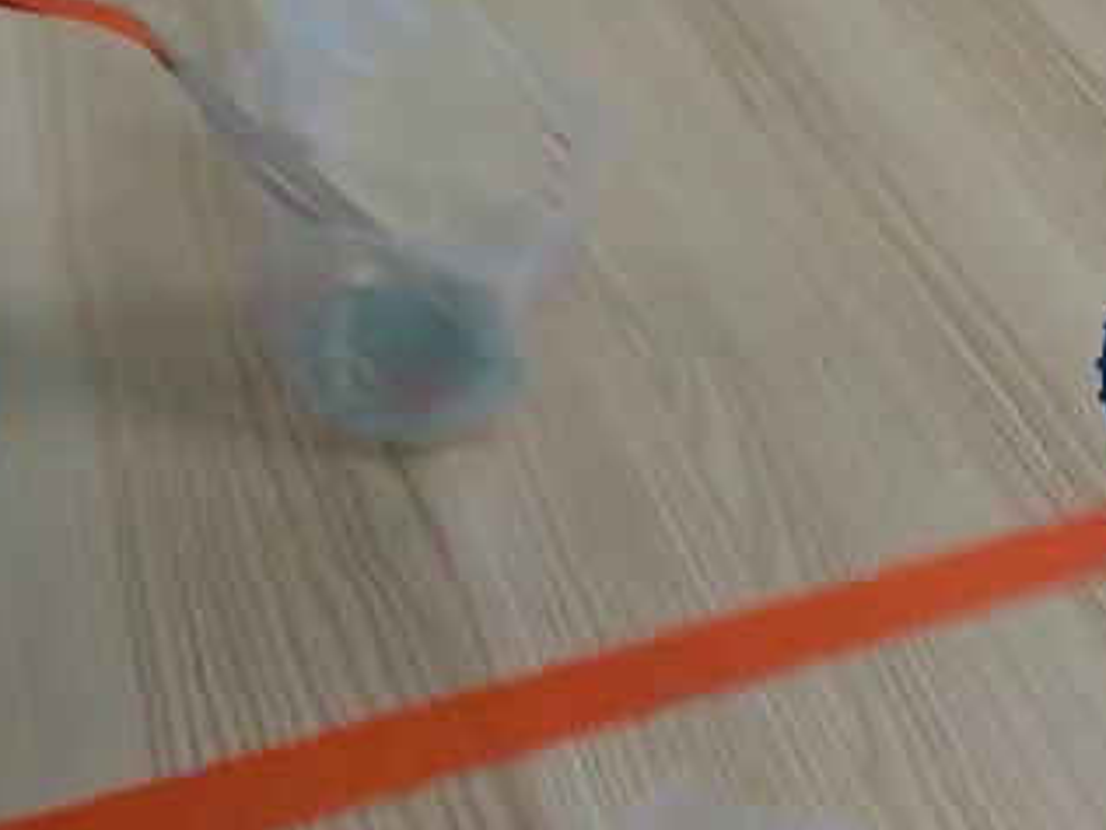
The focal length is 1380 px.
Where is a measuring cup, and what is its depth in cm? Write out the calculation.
Position in the image: (439, 124)
Opposite edges: (314, 408), (459, 10)
Size in the image = √((459 − 314)² + (408 − 10)²) = 424 px
Real size ≈ 11.3 cm
Depth = focal length × real size ÷ size in the image = 1380 × 11.3 ÷ 424 = 36.8 cm
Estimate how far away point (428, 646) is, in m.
0.326
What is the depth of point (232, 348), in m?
0.381
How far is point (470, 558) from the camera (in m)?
0.345
